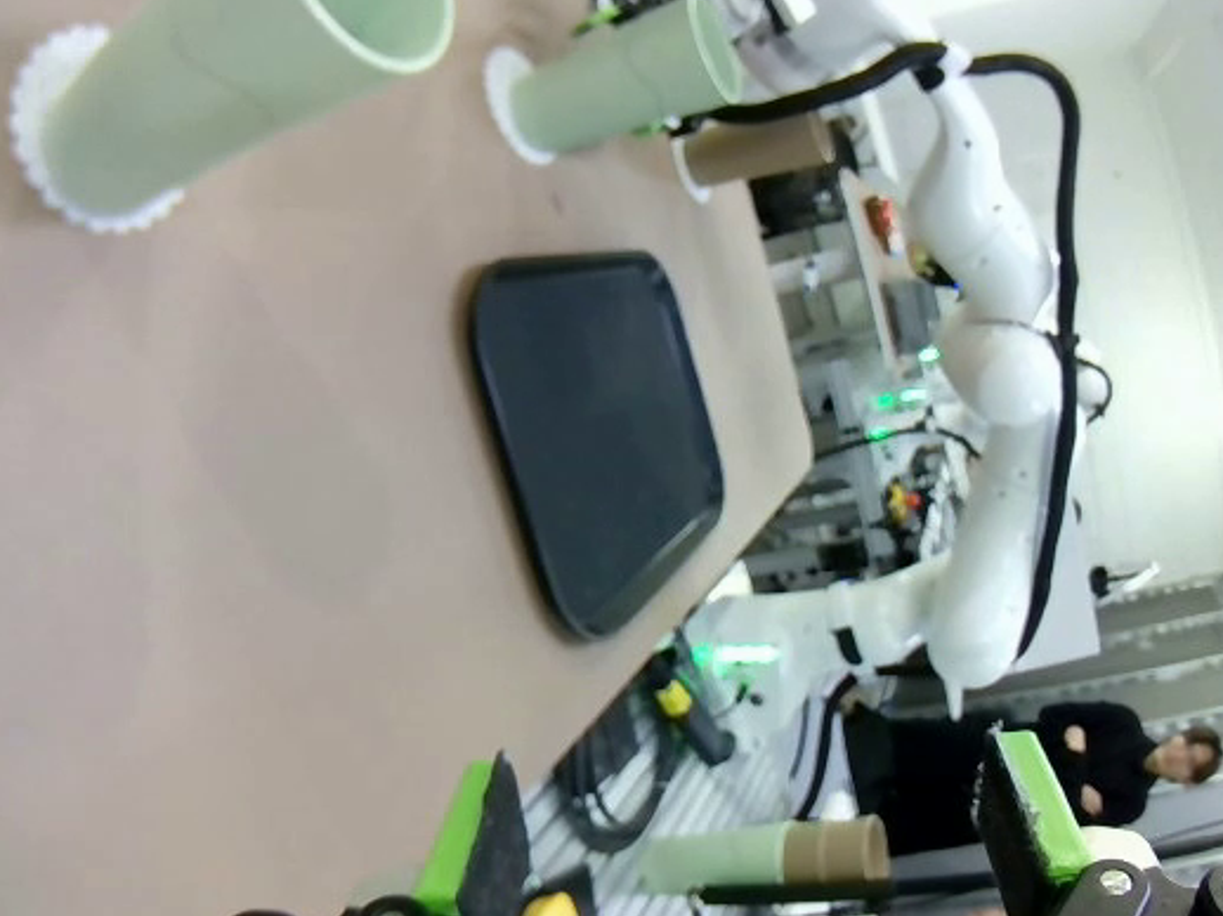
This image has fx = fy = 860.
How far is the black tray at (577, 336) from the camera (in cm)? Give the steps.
Real size ≈ 26.4 cm
Edges: (553, 257), (650, 595)
Size in pixels = √((650 − 553)² + (595 − 257)²) = 352 px
Depth = focal length × real size ÷ size in pixels = 860 × 26.4 ÷ 352 = 64.5 cm
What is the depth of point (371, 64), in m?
0.227
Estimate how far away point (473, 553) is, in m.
0.484
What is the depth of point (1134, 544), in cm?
458.6
